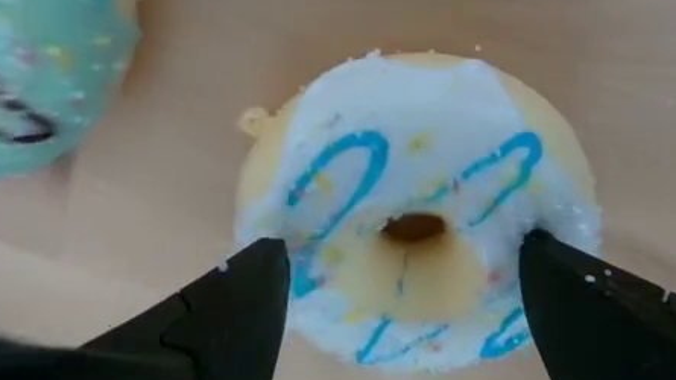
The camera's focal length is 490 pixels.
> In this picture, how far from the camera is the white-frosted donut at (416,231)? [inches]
4.8 inches.
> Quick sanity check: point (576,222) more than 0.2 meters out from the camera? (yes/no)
No.
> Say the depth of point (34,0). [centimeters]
8.7 centimeters.
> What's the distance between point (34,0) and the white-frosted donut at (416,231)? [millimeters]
92 millimeters.
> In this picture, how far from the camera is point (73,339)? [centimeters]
19.2 centimeters.
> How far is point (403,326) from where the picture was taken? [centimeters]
12.4 centimeters.
